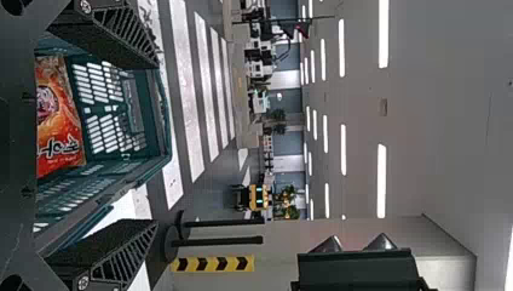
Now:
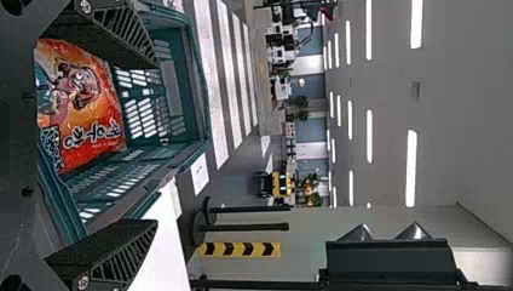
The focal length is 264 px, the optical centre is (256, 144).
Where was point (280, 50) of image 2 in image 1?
[258, 64]
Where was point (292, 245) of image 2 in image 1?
[266, 259]
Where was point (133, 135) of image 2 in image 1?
[95, 150]
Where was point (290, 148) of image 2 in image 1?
[268, 161]
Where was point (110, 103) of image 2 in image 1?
[69, 120]
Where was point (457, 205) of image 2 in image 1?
[423, 216]
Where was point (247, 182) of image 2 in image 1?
[223, 195]
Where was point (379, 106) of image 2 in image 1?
[352, 121]
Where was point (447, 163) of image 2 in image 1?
[413, 175]
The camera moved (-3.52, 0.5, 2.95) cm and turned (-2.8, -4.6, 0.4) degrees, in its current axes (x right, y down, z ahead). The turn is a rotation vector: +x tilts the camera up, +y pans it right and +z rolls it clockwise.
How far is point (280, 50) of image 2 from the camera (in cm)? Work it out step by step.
Match in image 1: (258, 64)
Lens distortion: small
Corrected for the turn = (258, 64) rotated by (2.8, 4.6, -0.4) degrees = (279, 49)
Parallax in x = 279 − 280 = -1 px, too small to triangulate
Depth by eye ≈ 851.5 cm
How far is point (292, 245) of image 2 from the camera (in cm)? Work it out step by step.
Match in image 1: (266, 259)
Lens distortion: small
Corrected for the turn = (266, 259) rotated by (2.8, 4.6, -0.4) degrees = (288, 244)
Parallax in x = 288 − 292 = -4 px, too small to triangulate
Depth by eye ≈ 244.6 cm
